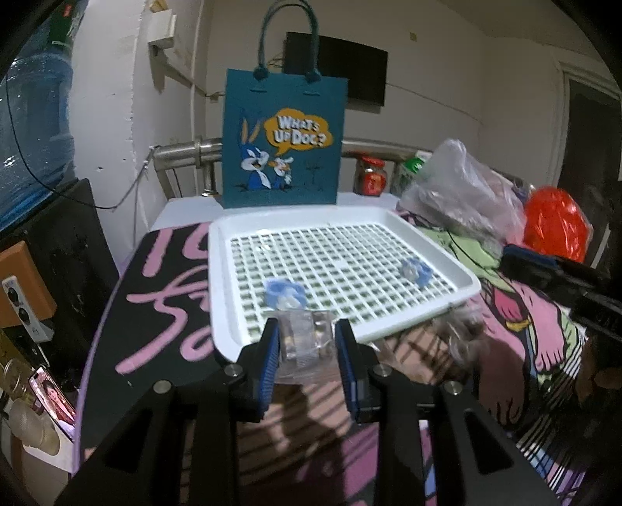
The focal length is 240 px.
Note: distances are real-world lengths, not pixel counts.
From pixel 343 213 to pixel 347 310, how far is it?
0.217m

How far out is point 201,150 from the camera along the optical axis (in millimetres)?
462

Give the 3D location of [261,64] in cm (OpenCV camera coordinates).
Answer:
(-9.1, -38.4, 33.6)

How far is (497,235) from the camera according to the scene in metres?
0.390

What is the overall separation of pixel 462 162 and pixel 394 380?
1.620 ft

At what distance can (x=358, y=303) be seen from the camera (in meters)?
0.247

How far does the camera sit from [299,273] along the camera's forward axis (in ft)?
0.928

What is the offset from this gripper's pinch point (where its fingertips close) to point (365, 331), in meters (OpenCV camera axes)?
(0.046, 0.020, 0.051)

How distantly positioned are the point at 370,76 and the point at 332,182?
1418 mm

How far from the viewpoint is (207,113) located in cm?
121.7

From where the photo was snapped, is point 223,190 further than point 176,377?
Yes

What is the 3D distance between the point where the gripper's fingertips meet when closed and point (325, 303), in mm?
116

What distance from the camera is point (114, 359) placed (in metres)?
0.159

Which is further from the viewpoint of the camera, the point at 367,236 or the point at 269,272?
the point at 367,236

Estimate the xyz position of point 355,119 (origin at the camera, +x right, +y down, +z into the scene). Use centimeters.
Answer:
(35.3, -106.1, 151.2)

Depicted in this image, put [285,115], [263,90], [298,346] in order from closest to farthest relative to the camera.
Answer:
[298,346] → [263,90] → [285,115]

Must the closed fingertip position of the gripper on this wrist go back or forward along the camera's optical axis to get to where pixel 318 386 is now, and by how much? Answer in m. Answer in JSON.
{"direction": "forward", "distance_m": 0.046}

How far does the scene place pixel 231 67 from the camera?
1.097 meters

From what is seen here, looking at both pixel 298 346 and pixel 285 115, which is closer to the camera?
pixel 298 346

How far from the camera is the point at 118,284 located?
0.803 ft

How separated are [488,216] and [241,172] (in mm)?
545

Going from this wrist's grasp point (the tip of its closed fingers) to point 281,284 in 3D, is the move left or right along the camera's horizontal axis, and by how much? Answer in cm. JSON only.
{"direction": "left", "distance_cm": 2.6}

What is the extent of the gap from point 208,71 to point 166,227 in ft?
4.591

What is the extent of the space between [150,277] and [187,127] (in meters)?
0.786

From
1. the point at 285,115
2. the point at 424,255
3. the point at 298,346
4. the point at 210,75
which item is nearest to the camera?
the point at 298,346

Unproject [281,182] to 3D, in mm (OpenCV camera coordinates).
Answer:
(-57, -171, 489)

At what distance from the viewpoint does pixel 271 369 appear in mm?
90
